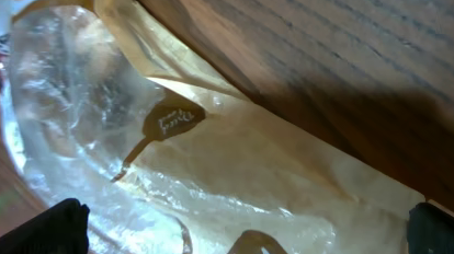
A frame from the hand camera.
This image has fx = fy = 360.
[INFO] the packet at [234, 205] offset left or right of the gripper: Left: 8 millimeters
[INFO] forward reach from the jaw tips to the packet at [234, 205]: 23 millimeters
